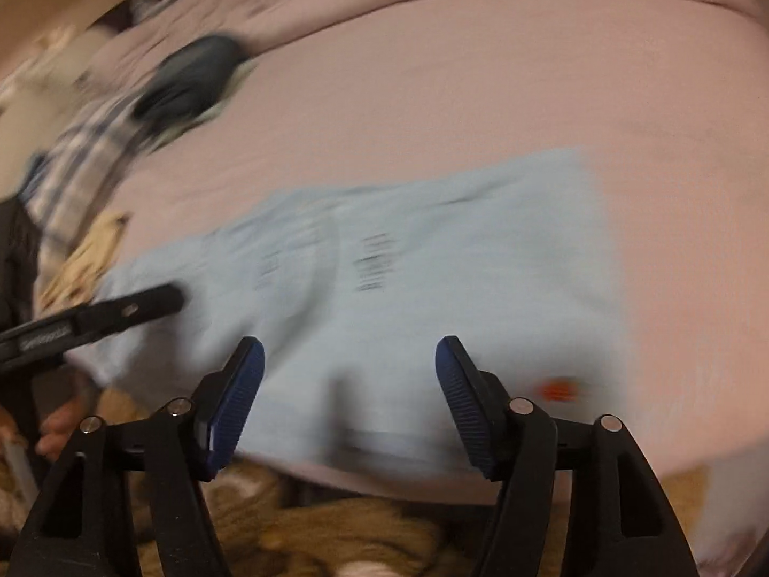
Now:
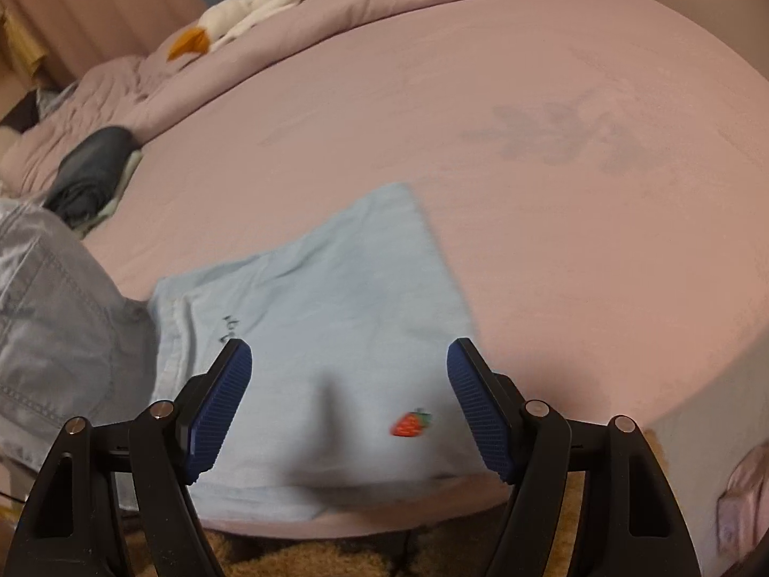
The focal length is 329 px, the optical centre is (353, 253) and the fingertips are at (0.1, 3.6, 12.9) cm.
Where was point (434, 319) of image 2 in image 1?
[600, 290]
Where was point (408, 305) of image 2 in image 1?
[576, 268]
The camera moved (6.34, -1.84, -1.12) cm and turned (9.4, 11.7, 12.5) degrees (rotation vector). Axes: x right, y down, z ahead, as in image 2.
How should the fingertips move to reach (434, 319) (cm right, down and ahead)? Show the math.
Same point in image 1: (600, 290)
Lens distortion: too large to triangulate
Depth ≈ 17.6 cm
Right of the camera ≈ 4.5 cm
Down from the camera ≈ 3.6 cm
Offset = (right, down, depth) - fingertips = (4.5, 3.6, 17.6) - (0.1, 3.6, 12.9) = (4.4, 0.0, 4.7) cm
Between the fingers? no
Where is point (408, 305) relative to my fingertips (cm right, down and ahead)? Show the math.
Same point in image 1: (576, 268)
Lens distortion: too large to triangulate
Depth ≈ 18.8 cm
Right of the camera = (x - centre x) · depth / focal length = (408 - 353) · 18.8 / 329 = 3.1 cm
Down from the camera = (y - centre y) · depth / focal length = (305 - 253) · 18.8 / 329 = 3.0 cm
Offset = (right, down, depth) - fingertips = (3.1, 3.0, 18.8) - (0.1, 3.6, 12.9) = (3.0, -0.6, 5.9) cm
Between the fingers? no
